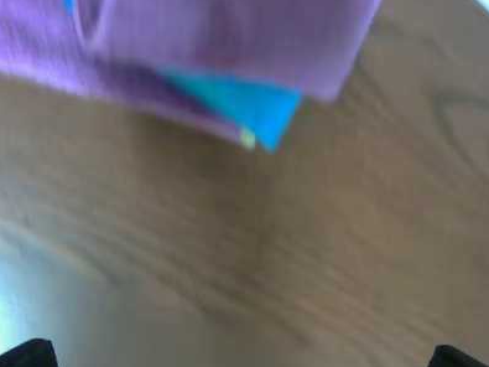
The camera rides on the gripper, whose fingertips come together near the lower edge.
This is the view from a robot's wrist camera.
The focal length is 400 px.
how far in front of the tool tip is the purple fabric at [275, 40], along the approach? around 5.2 inches
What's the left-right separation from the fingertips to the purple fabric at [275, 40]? right: 0.7 inches
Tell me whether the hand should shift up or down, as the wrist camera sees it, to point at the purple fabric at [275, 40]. up
